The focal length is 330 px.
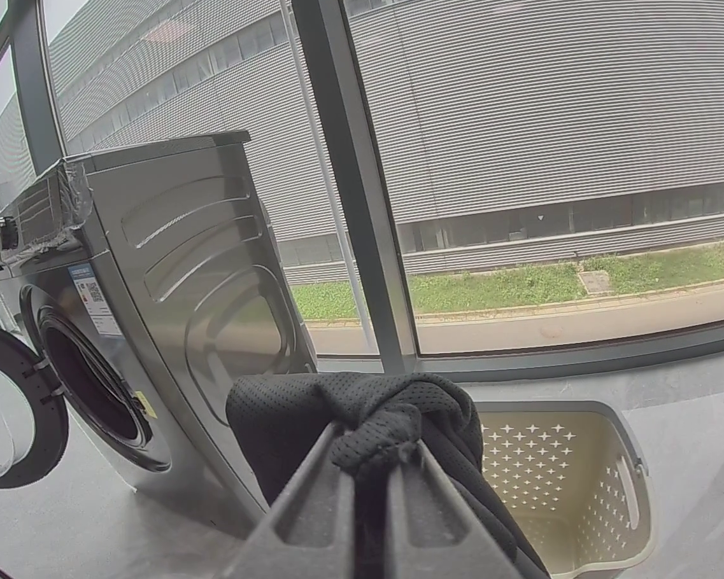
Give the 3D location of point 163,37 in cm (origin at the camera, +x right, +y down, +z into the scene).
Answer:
(-66.2, -80.8, 78.6)

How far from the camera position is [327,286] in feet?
3.37

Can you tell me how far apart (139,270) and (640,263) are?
110.9 centimetres

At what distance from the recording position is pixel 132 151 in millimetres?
376

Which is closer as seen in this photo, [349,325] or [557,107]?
[557,107]

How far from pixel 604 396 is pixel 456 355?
46.1cm

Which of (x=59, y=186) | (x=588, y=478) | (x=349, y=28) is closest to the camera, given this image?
(x=59, y=186)

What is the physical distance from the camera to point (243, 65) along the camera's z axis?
0.77 meters

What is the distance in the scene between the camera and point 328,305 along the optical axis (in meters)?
1.06

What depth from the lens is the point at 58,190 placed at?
0.961 ft

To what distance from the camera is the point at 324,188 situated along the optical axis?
2.855 ft

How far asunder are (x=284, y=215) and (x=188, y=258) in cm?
50.3

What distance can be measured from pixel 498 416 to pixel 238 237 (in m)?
0.55

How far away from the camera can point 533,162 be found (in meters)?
0.69

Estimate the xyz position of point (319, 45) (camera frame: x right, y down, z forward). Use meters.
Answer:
(-0.091, -0.521, 0.590)

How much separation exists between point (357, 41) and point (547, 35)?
447 millimetres

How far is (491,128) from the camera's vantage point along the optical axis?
67.6cm

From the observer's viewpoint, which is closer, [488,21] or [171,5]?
[488,21]

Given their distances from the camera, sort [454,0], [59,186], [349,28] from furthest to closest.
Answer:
[349,28]
[454,0]
[59,186]

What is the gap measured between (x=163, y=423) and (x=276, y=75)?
848 mm

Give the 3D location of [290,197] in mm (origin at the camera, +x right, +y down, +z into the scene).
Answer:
(-207, -263, 917)

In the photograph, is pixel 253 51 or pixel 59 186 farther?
pixel 253 51

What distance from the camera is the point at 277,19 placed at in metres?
0.69
